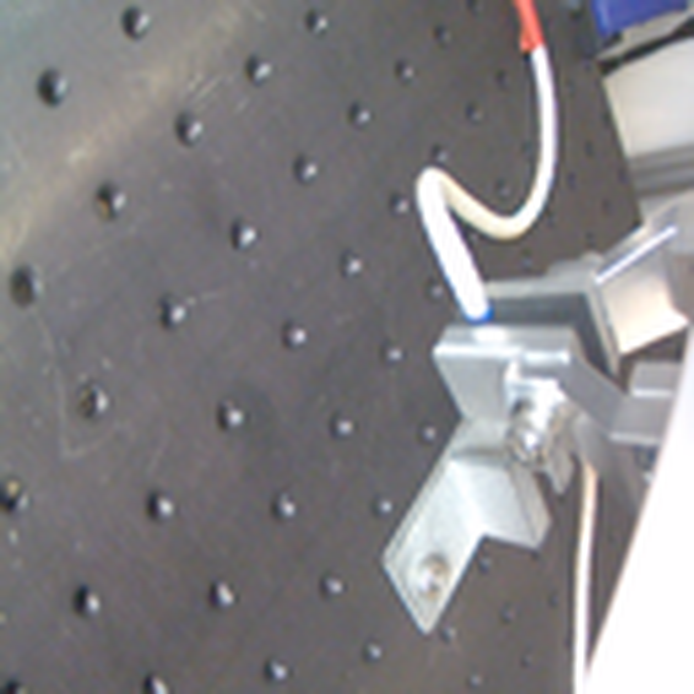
the point at (138, 365) depth from viewpoint: 12.8 cm
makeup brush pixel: not in the image
